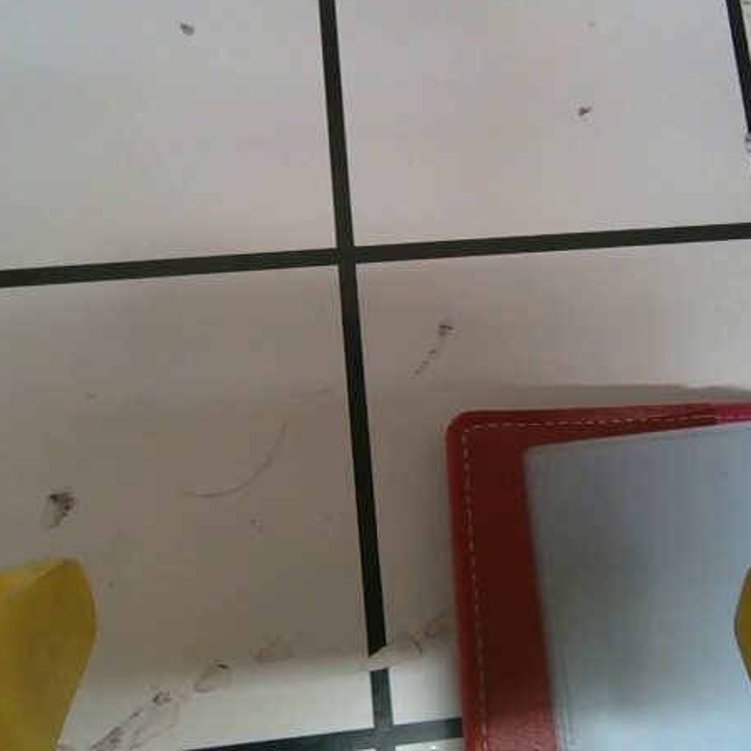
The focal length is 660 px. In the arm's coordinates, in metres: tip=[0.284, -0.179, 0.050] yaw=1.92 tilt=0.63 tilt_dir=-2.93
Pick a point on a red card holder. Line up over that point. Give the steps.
Red card holder: pixel (505, 701)
Where the gripper would land: (392, 554)
Error right in the picture ~ 0.022 m
Error up in the picture ~ -0.027 m
Picture right, in the arm's axes = (cos(yaw), sin(yaw)) = (cos(1.92), sin(1.92)) = (-0.342, 0.940)
Picture up, in the arm's axes = (-sin(yaw), cos(yaw)) = (-0.940, -0.342)
Move = error right * picture right + error up * picture up = 0.022 * (-0.342, 0.940) + (-0.027) * (-0.940, -0.342) = (0.018, 0.030) m
New position = tip + move = (0.284, -0.179) + (0.018, 0.030) = (0.302, -0.149) m
Distance to move = sqrt(0.018**2 + 0.030**2) = 0.035 m
Lined up before moving (within 0.02 m)? 0.035 >= 0.02, so no
